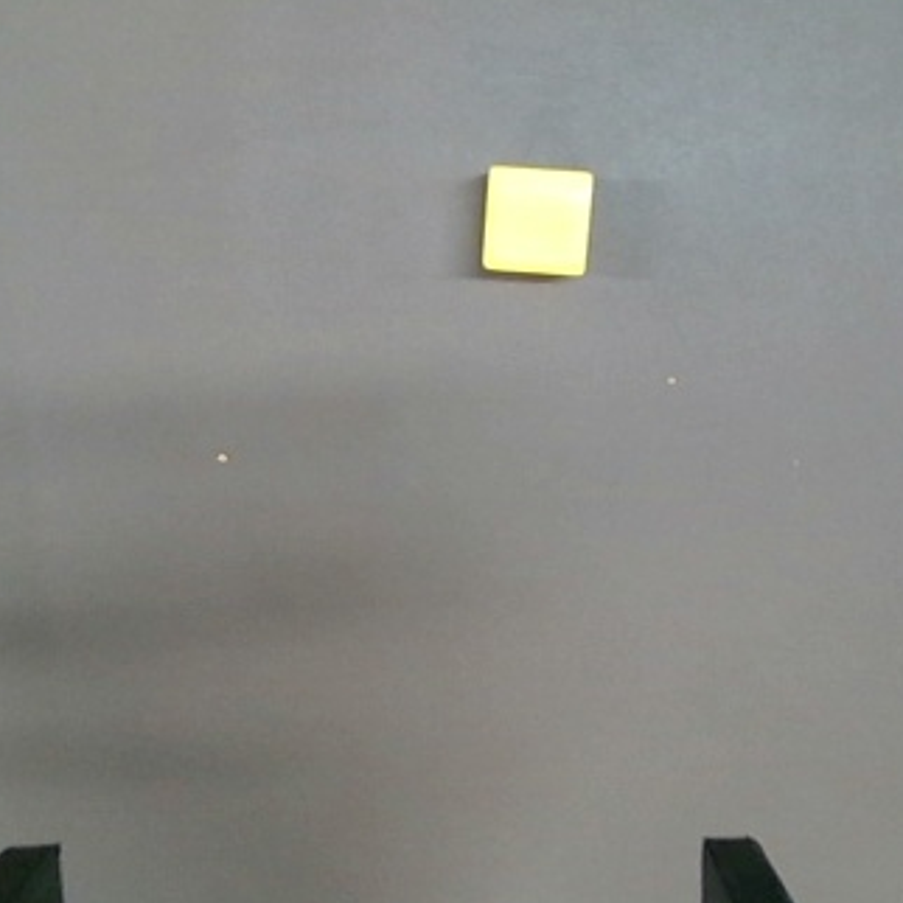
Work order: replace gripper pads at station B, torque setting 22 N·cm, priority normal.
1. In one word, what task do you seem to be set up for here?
Grasping
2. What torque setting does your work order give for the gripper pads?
The work order gives a torque setting of 22 N·cm.
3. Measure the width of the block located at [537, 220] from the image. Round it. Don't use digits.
Two inches.
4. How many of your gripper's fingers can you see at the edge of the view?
Two gripper fingers are visible.
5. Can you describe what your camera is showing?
A yellow square block sits on a plain grey surface with a few tiny pale specks, and the dark tips of a gripper show at the bottom corners.
